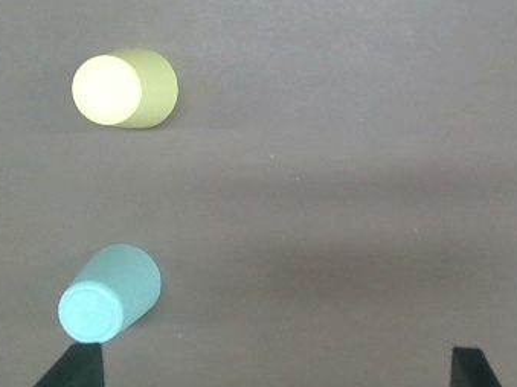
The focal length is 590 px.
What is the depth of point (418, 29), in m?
0.548
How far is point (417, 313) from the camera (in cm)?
58.0
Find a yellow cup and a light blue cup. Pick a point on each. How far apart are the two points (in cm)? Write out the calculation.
Yellow cup: at (127, 89), depth ≈ 47.6 cm
Light blue cup: at (121, 284), depth ≈ 51.7 cm
Difference across the image ≈ 16.9 cm
Depth difference = 51.7 − 47.6 = 4.1 cm
Distance = √(difference across the image² + depth difference²) = √(16.9² + 4.1²) = 17.4 cm
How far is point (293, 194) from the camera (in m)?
0.568
